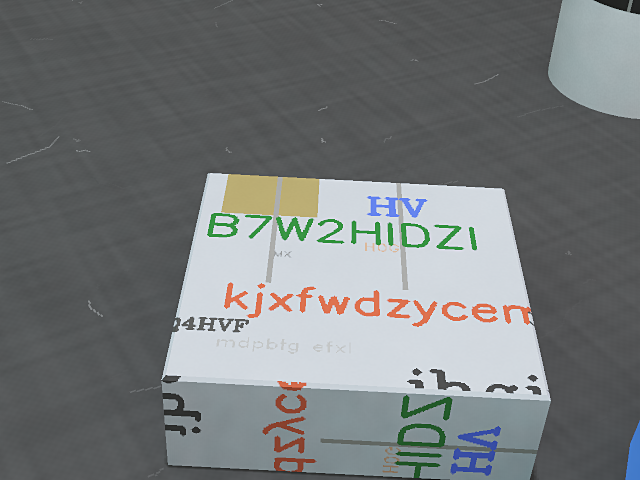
Query: Which of these is closer to the viewer: the surface at column 196, row 209 or the box at column 354, row 333? Reply in plain English.
Result: Of the box at column 354, row 333 and the surface at column 196, row 209, the one nearer the lens is the box at column 354, row 333.
Query: How far does the box at column 354, row 333 sit from the surface at column 145, row 311? Reply in plain English.
Result: Straight-line distance, the surface at column 145, row 311 to the box at column 354, row 333: 2.8 inches.
Query: nearer the camera? the surface at column 236, row 414 or the surface at column 145, row 311
Reply in plain English.
Result: Of the surface at column 236, row 414 and the surface at column 145, row 311, the lower depth value goes to the surface at column 236, row 414.
